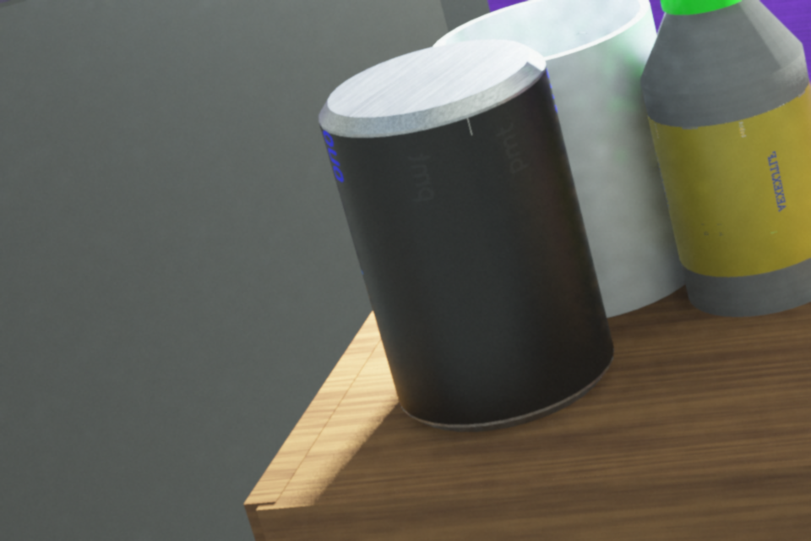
Depth to the can seen at column 469, row 234, please. [m] Leave out the unit.
=> 0.64
What's the distance from my viewpoint to the surface at column 425, row 39? [m] Leave out the unit.
=> 2.16
I'd like the distance from the camera to the surface at column 529, row 397. [m] Leave out the unit.
=> 0.66
Can you tell how far the surface at column 285, row 423 is from the camera? [m] Leave out the unit.
=> 2.27
Distance from the surface at column 195, row 137 to the can seen at column 469, row 234? [m] Leave out the unit.
=> 1.54
Between the surface at column 256, row 142 and the surface at column 634, row 291, what's closest to the camera?
=> surface at column 634, row 291
What's the 3D distance the surface at column 285, row 423 to the surface at column 585, row 281? [m] Leave out the unit.
=> 1.63
